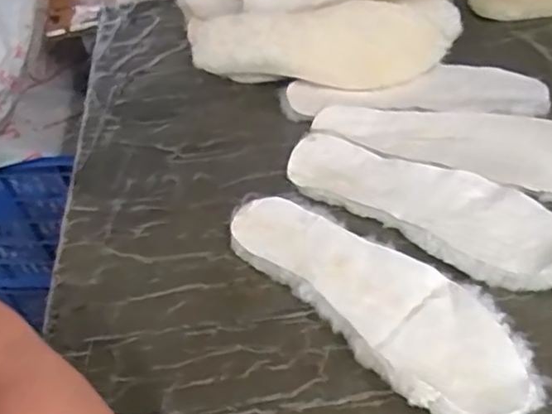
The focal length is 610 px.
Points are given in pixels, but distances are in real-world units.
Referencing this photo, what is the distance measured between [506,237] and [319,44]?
288 millimetres

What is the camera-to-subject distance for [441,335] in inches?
17.07

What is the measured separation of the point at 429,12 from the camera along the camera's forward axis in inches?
26.05

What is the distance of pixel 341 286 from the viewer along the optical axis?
469mm

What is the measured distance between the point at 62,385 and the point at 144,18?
0.627 m

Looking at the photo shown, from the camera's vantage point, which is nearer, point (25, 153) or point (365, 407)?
point (365, 407)

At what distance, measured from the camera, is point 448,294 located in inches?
17.91

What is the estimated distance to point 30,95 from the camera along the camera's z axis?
986 mm

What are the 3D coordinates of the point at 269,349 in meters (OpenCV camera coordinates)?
(-0.004, 0.107, 0.461)

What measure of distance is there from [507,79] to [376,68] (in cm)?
14.8

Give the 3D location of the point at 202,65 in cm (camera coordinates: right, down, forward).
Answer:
(-8.2, -16.2, 70.8)

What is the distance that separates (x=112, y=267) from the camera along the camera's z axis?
53.2 cm

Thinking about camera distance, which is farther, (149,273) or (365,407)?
(149,273)

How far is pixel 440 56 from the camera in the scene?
2.143 ft

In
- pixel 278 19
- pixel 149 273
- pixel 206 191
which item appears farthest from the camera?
pixel 278 19

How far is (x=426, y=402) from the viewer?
1.289ft

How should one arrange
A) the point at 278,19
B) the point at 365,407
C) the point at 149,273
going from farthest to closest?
1. the point at 278,19
2. the point at 149,273
3. the point at 365,407

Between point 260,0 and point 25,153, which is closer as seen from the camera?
point 260,0

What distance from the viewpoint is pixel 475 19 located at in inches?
29.67

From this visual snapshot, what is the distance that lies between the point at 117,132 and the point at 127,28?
0.225 metres

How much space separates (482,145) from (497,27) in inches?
10.30

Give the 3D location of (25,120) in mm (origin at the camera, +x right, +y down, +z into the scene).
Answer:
(-379, -133, 984)

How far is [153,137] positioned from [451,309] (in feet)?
1.203
